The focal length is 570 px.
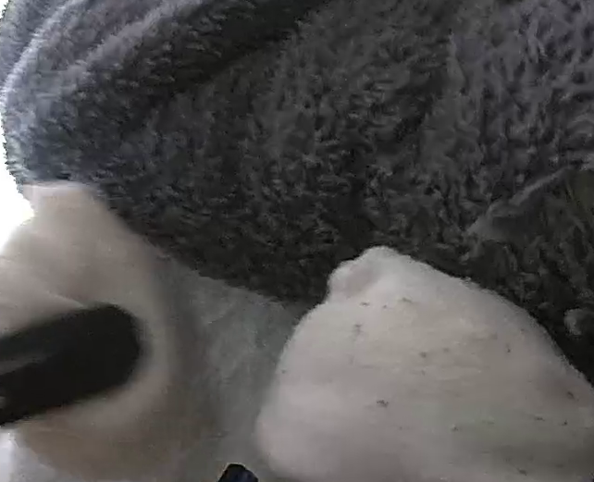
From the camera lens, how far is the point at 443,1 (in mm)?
105

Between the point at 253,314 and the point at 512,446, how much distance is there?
0.393 feet

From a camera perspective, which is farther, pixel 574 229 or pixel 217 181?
pixel 217 181

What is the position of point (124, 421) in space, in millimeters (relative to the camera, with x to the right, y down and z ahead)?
(-37, 35, 110)

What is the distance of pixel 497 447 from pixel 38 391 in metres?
0.085

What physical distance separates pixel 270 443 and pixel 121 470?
3.9 centimetres

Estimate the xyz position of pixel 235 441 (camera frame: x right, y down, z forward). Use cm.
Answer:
(-1.8, 5.4, 15.0)

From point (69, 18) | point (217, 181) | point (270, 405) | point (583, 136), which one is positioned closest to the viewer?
point (583, 136)

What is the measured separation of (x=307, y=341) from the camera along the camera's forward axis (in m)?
0.101

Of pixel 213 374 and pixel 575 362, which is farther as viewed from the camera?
pixel 213 374

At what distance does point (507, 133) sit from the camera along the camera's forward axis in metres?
0.085

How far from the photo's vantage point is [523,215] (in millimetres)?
82

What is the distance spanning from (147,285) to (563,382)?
8.4 centimetres

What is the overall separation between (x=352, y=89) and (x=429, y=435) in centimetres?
6.5

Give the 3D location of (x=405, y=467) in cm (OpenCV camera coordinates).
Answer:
(1.6, 3.5, 8.2)

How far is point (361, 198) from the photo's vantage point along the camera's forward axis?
10.7 cm

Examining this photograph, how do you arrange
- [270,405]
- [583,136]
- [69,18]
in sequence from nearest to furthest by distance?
[583,136], [270,405], [69,18]

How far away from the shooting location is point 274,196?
11.9 cm

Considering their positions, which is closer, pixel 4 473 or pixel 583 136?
pixel 583 136

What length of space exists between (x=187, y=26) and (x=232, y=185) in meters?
0.040

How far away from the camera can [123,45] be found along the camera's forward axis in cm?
13.4

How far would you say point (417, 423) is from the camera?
81mm

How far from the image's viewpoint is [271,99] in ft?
0.390
